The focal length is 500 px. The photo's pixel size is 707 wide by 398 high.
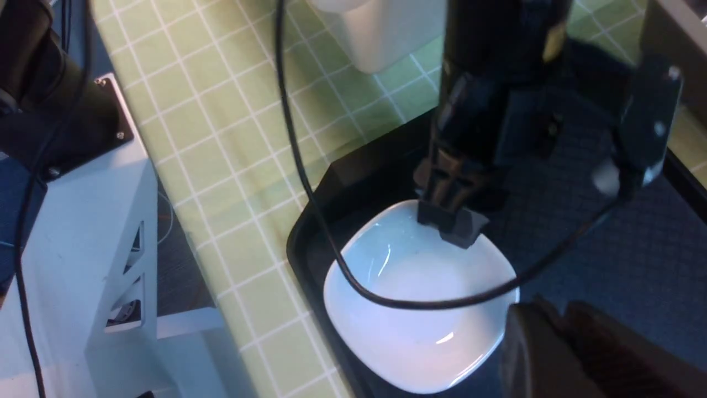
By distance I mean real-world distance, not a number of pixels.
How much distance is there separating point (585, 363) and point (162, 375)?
637mm

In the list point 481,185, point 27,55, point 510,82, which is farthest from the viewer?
point 27,55

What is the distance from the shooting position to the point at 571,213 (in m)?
0.402

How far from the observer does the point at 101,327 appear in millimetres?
517

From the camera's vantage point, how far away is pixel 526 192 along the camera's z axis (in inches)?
16.22

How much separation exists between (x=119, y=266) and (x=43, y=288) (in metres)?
0.071

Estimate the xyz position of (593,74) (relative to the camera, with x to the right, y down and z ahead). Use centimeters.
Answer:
(11.5, -6.7, 25.2)

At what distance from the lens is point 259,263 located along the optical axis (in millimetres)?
422

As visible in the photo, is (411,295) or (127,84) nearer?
(411,295)

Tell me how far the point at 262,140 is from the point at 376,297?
0.604 ft

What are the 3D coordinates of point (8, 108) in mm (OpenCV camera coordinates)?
(-276, -78, 390)

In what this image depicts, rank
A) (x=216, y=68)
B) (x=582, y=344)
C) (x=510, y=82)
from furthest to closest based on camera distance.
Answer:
(x=216, y=68)
(x=510, y=82)
(x=582, y=344)

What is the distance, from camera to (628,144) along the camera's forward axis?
9.84 inches

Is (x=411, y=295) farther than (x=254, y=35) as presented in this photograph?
No

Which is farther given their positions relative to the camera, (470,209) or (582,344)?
(470,209)

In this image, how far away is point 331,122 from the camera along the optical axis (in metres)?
0.458

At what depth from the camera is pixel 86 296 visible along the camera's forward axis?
0.498 meters

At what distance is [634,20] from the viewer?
17.94 inches

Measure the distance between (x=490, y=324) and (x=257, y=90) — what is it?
29.9 centimetres

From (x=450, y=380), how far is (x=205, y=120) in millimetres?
319

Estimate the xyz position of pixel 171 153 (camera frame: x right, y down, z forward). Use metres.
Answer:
(-0.179, -0.051, 0.468)

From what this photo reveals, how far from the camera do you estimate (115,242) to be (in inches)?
19.44

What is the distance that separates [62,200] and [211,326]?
341mm
